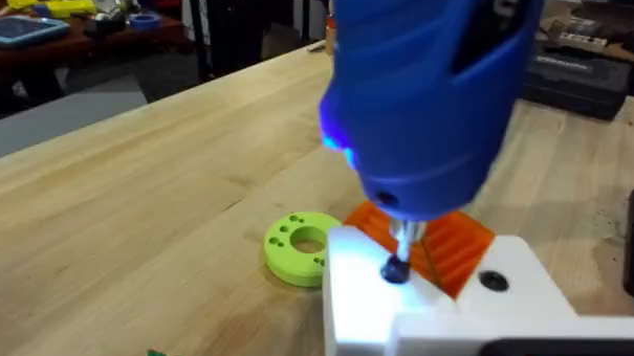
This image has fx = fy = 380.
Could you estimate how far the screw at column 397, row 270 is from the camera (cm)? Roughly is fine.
10 centimetres
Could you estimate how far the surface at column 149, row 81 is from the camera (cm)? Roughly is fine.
269 centimetres
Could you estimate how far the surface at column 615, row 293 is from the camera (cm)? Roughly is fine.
35 centimetres
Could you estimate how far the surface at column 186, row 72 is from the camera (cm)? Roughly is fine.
287 centimetres
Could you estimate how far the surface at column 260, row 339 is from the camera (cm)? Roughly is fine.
30 centimetres
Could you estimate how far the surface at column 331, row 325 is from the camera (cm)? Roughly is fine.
9 centimetres
